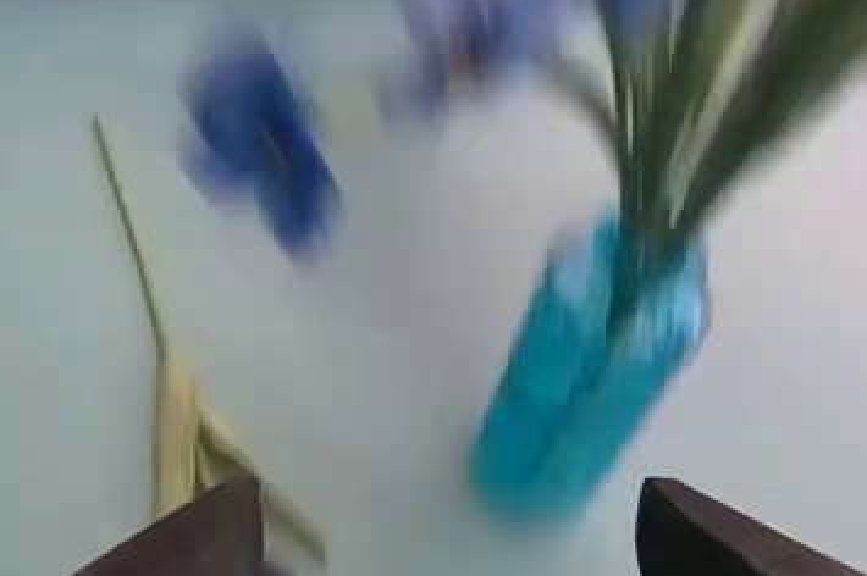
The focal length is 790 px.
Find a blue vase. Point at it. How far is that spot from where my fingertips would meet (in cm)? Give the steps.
Where the fingertips would meet: at (460, 513), depth ≈ 10.9 cm
Blue vase: at (584, 379), depth ≈ 25.6 cm
Ahead = object depth - fingertip depth = 25.6 - 10.9 = 14.7 cm
Right of the fingertips ≈ 5.5 cm
Down from the fingertips ≈ -1.8 cm
Distance = √(ahead² + right² + down²) = √(14.7² + 5.5² + (-1.8)²) = 15.8 cm
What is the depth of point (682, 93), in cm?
18.4
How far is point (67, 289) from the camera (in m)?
0.364
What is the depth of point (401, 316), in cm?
38.1
